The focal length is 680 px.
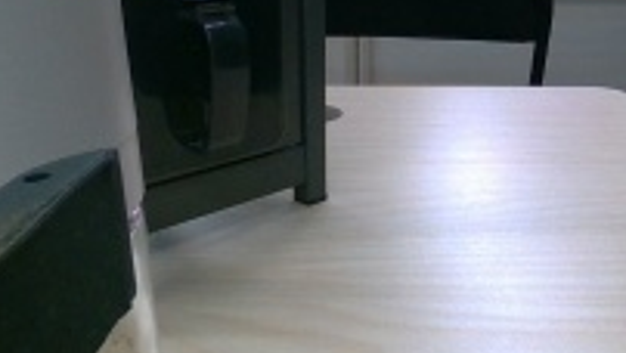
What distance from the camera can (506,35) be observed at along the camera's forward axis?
3.371 ft

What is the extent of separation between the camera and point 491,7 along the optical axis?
39.65 inches

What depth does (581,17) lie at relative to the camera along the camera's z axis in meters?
1.555

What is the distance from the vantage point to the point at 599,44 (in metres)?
1.571
